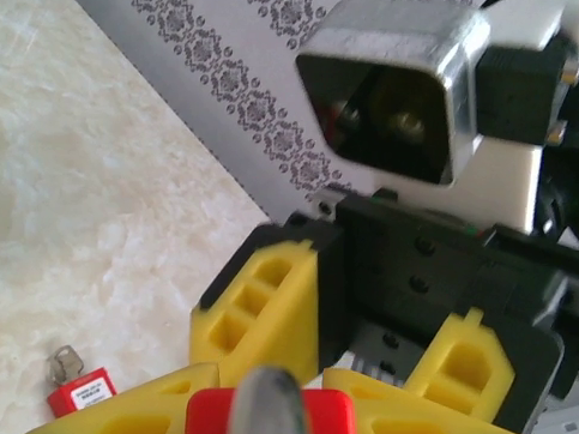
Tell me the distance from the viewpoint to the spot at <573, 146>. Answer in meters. 0.183 m.
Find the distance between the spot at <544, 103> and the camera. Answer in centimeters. 11.0 cm.
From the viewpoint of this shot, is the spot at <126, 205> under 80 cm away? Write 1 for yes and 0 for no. 1
